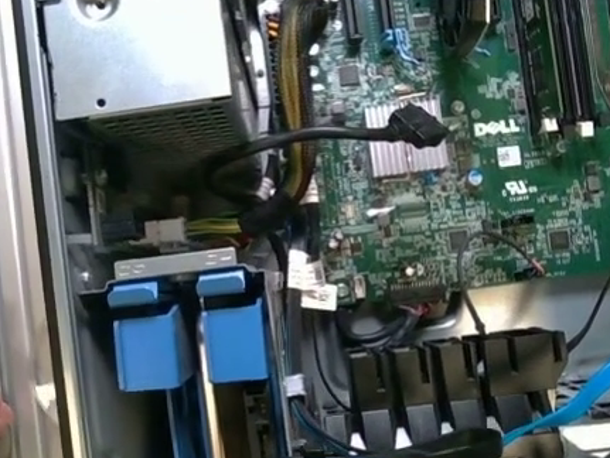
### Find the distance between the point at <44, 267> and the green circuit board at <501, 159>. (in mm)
265 millimetres.

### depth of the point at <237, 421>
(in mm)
199 millimetres.

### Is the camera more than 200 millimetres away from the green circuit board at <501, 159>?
Yep.

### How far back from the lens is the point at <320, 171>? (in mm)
342 millimetres.

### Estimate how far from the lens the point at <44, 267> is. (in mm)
185 millimetres.

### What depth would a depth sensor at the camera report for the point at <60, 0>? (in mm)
196 millimetres.

